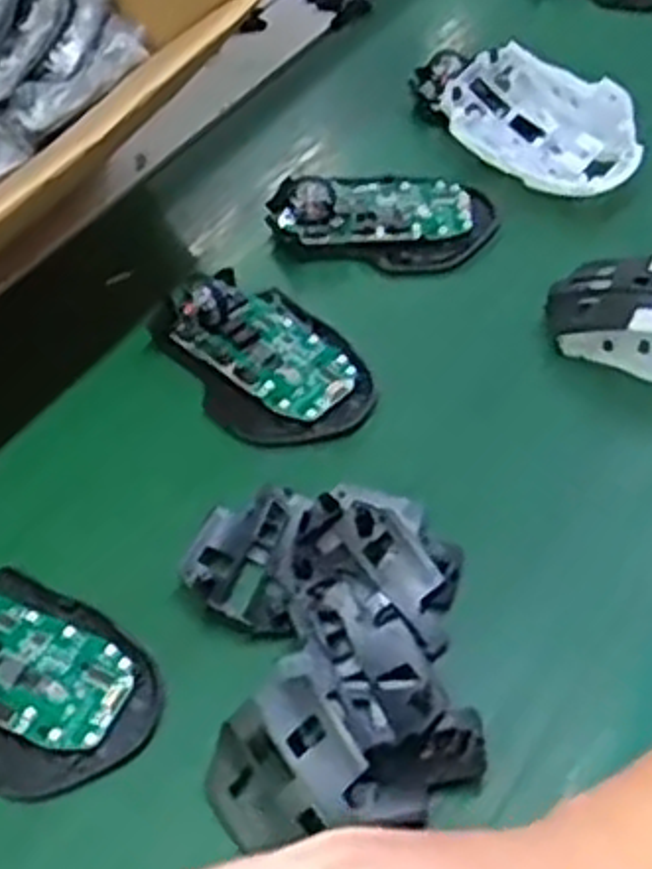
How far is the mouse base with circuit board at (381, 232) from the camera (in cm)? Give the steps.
Opposite edges: (267, 225), (497, 228)
Physical size ~ 12.1 cm
Apparent size = sqrt((497 - 267)**2 + (228 - 225)**2) = 230 px
Focal length ~ 1170 px
Distance = focal length * physical size / apparent size = 1170 * 12.1 / 230 = 61.6 cm
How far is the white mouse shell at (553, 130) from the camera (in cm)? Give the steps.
Opposite edges: (443, 89), (640, 166)
Physical size ~ 11.4 cm
Apparent size = sqrt((640 - 443)**2 + (166 - 89)**2) = 212 px
Distance = focal length * physical size / apparent size = 1170 * 11.4 / 212 = 62.9 cm
